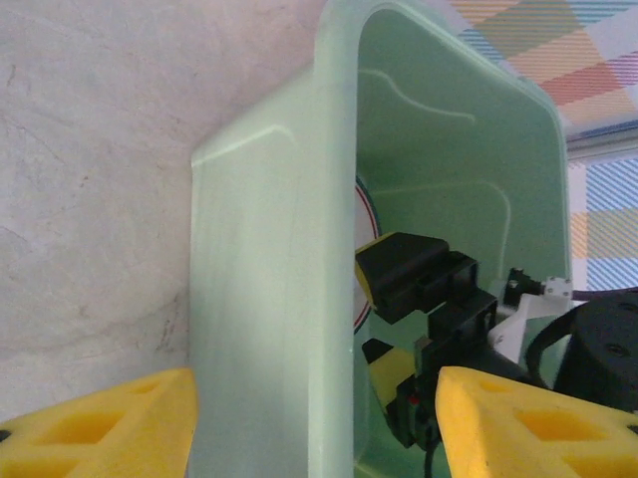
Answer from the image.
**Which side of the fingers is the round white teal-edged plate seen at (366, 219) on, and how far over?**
2.0 inches right.

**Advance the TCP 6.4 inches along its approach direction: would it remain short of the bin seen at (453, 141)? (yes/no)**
Yes.

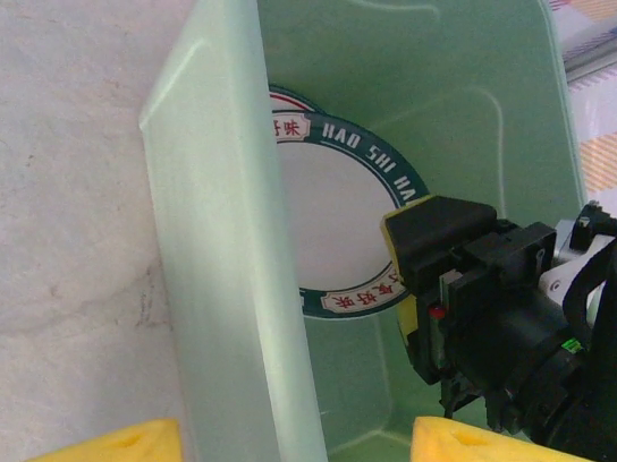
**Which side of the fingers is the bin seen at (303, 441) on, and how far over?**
0.1 inches right.

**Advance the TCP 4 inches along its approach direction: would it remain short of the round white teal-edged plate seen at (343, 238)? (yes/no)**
Yes.

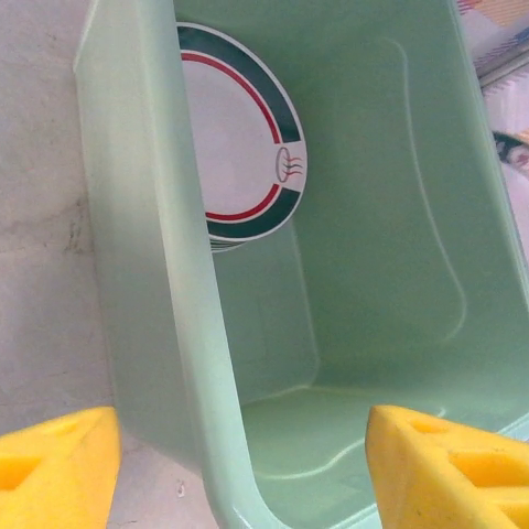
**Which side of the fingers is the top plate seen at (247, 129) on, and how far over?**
0.3 inches right.

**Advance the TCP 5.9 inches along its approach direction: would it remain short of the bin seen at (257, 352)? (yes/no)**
Yes.

